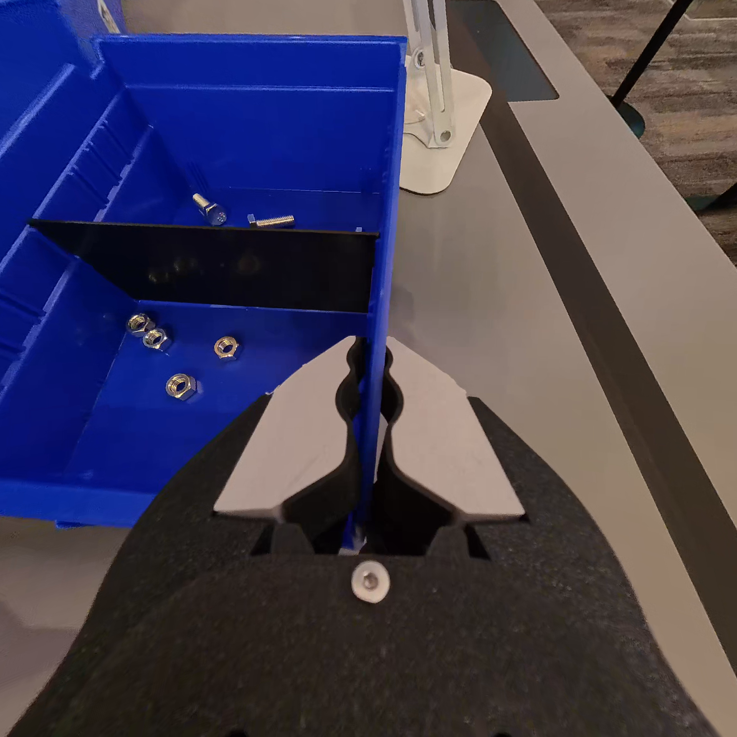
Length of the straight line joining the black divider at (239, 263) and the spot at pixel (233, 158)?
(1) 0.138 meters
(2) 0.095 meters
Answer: 1
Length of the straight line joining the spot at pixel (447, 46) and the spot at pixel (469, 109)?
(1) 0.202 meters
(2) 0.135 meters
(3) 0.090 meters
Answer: 2
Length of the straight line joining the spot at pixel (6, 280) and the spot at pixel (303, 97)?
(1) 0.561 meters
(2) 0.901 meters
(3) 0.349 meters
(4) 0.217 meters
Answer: 4
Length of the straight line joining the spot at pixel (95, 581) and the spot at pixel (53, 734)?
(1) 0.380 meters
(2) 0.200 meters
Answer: 2
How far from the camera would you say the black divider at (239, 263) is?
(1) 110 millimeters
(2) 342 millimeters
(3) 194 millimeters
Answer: 3
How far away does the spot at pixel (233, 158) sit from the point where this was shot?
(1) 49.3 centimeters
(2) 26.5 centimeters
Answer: 2
